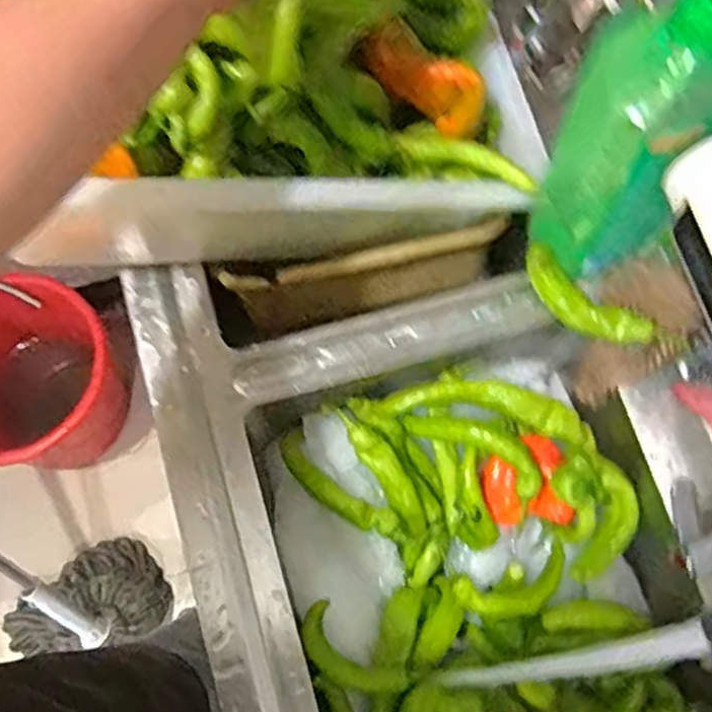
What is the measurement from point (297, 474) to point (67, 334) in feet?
2.75

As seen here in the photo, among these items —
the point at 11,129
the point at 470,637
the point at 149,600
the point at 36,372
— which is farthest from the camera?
the point at 36,372

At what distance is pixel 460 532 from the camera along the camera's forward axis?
667 mm

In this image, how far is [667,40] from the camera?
453 millimetres

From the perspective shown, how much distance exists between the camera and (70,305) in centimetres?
129.1

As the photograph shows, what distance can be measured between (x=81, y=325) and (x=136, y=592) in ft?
1.64

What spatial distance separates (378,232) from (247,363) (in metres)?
0.17

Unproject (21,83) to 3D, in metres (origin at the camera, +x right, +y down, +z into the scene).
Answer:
(-0.150, -0.120, 0.327)

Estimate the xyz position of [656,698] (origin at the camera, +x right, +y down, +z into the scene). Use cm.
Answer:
(25.3, 29.0, 58.9)

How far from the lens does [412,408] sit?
2.163 ft

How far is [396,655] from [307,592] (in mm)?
100

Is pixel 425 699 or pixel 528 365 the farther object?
pixel 528 365

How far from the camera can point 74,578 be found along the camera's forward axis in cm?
123.6

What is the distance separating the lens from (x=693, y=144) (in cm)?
45.7

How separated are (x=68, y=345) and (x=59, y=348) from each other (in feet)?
0.06

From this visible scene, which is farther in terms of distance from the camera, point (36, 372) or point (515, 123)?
point (36, 372)

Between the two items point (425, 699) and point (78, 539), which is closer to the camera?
point (425, 699)

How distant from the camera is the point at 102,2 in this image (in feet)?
1.15

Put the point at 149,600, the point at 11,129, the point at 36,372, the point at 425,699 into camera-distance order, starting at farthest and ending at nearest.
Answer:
the point at 36,372
the point at 149,600
the point at 425,699
the point at 11,129

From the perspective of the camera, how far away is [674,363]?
60.3 centimetres

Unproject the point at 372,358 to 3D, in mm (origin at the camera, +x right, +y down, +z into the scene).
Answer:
(13, 5, 613)

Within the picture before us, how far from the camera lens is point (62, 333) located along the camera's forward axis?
1.32 metres

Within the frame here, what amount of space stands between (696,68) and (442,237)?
0.26m
